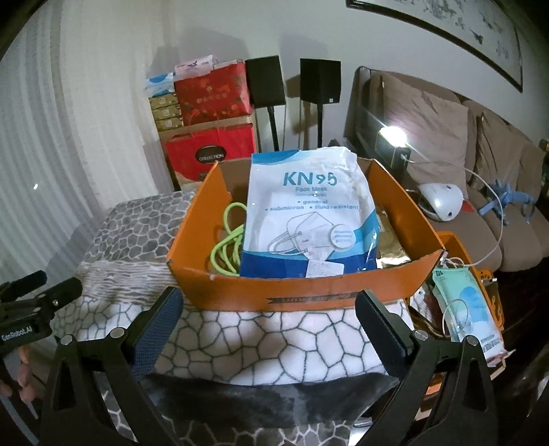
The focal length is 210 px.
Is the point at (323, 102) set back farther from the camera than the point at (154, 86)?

yes

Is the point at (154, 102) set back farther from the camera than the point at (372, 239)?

yes

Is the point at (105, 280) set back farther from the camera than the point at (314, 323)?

yes

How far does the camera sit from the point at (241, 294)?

197 mm

